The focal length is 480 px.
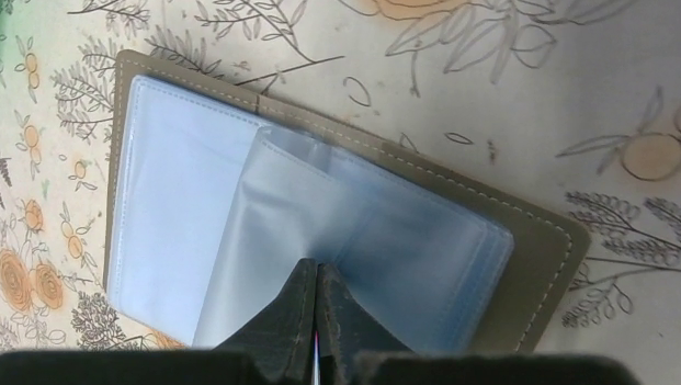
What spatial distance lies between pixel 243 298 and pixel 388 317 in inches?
2.11

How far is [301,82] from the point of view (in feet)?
0.488

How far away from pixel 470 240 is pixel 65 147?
194 millimetres

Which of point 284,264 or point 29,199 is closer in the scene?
point 284,264

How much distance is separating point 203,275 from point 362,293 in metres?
0.063

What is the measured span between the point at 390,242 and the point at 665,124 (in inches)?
2.79

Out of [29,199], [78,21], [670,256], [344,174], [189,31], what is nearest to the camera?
[670,256]

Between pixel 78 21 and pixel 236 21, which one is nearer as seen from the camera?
pixel 236 21

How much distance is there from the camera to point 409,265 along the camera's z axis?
0.448 ft

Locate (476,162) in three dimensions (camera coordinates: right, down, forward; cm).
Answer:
(3.5, -0.8, 12.6)

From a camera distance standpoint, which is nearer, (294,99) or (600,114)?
(600,114)

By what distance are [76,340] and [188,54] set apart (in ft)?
0.578

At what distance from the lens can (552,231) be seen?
4.66 inches

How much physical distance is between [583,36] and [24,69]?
0.242m

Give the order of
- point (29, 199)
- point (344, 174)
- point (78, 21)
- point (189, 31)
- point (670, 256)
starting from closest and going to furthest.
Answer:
point (670, 256) → point (344, 174) → point (189, 31) → point (78, 21) → point (29, 199)

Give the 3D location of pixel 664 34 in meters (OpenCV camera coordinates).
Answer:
(0.067, -0.033, 0.102)

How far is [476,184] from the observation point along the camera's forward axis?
12.6cm

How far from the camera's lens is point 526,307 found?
0.124 metres

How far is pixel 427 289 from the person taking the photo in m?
0.135

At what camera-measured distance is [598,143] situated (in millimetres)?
111

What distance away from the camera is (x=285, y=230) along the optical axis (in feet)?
0.498

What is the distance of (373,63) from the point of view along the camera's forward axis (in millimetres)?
136

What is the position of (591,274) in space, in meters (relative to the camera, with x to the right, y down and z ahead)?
(0.061, 0.020, 0.116)
